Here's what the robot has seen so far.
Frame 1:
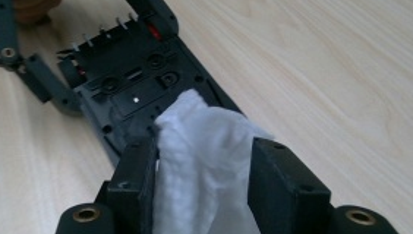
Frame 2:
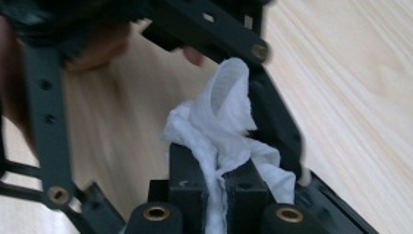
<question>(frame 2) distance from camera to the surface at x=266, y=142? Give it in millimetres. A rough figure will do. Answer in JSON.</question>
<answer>{"estimate_mm": 134}</answer>
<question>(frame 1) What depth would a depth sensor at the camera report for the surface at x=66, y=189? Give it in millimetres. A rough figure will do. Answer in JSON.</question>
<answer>{"estimate_mm": 163}</answer>
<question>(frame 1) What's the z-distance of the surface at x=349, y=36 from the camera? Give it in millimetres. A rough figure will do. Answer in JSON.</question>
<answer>{"estimate_mm": 246}</answer>
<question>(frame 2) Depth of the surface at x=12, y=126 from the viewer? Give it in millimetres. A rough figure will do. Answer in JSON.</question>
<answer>{"estimate_mm": 161}</answer>
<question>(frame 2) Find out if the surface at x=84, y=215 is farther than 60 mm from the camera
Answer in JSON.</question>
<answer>{"estimate": true}</answer>
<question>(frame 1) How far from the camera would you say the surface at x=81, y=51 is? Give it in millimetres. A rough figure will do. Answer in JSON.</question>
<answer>{"estimate_mm": 179}</answer>
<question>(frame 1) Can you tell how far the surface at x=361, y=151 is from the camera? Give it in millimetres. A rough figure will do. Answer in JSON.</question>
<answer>{"estimate_mm": 184}</answer>
